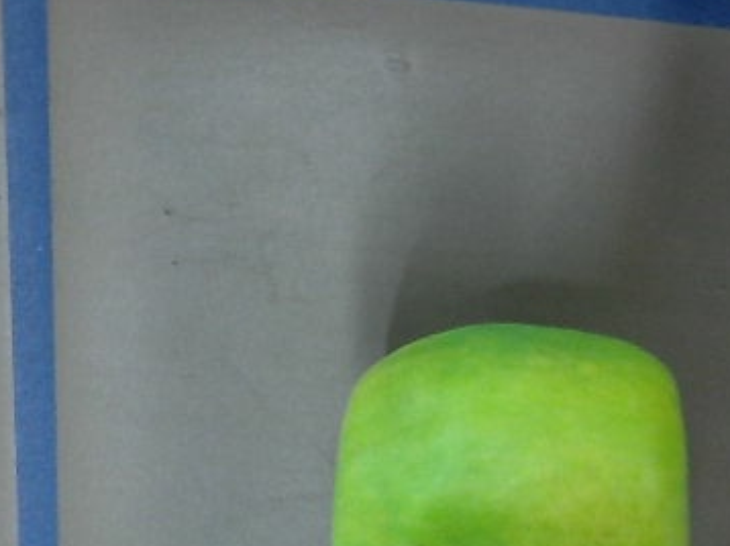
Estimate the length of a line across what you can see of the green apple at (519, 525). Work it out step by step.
Physical size ≈ 6.4 cm
Endpoints: (333, 525), (688, 525)
Size in the image = 688 − 333 = 355 px
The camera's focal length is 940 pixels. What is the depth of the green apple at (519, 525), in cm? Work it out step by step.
Depth = focal length × physical size / size in the image = 940 × 6.4 / 355 = 16.9 cm
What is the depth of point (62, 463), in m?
0.23
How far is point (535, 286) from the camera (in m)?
0.22
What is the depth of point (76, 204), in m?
0.21
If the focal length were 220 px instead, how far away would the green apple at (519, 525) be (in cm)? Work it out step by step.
Depth = focal length × physical size / size in the image = 220 × 6.4 / 355 = 4.0 cm
